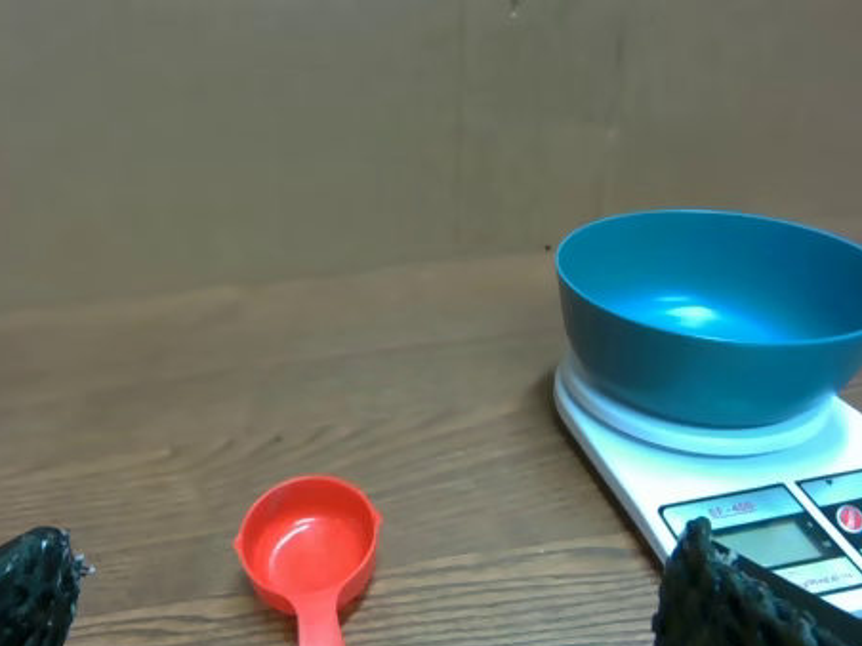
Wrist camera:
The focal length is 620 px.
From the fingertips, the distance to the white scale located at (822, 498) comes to 0.295 metres.
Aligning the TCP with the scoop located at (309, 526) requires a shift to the left.
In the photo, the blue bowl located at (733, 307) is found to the right of the gripper.
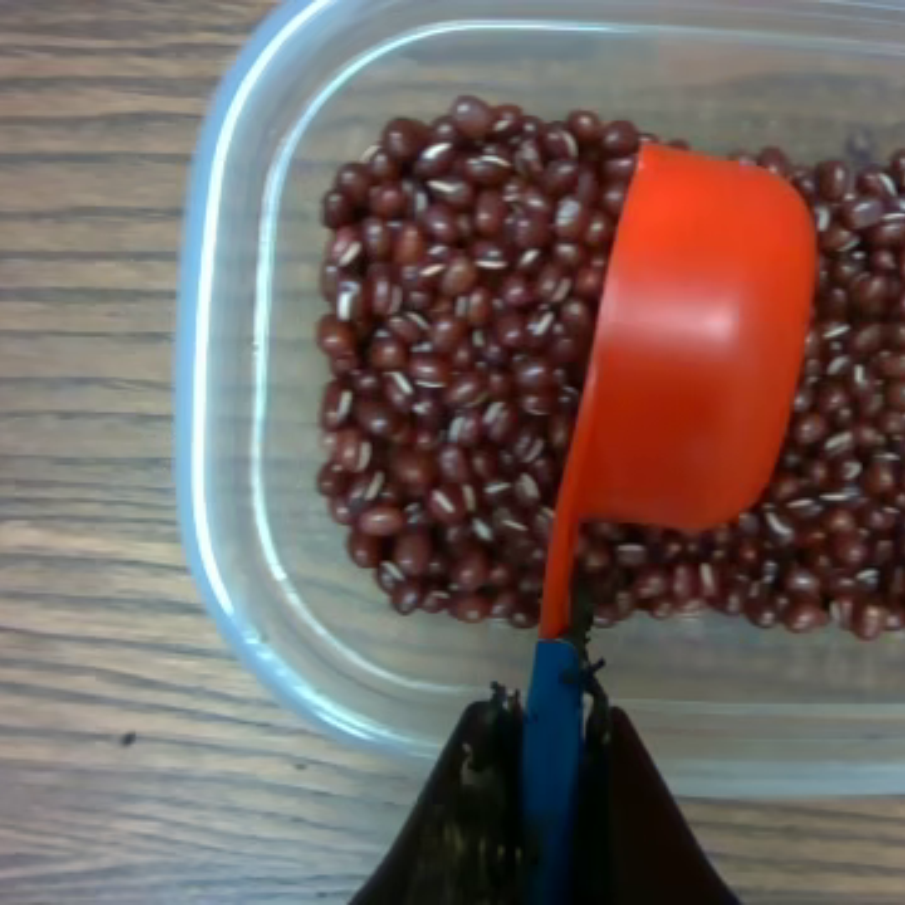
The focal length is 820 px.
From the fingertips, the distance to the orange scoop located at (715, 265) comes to 0.066 metres.
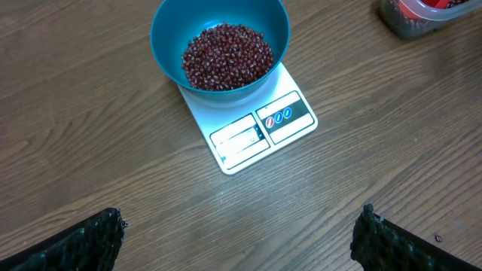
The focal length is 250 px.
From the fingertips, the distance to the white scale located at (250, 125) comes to 0.254 metres.
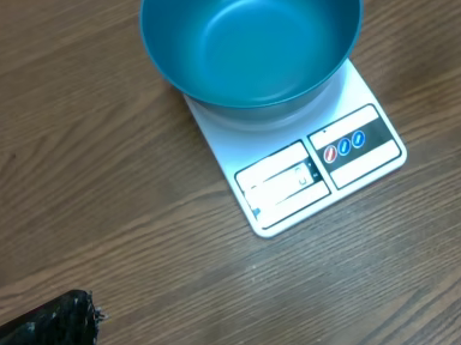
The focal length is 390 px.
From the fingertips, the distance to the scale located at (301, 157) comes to 0.255 metres.
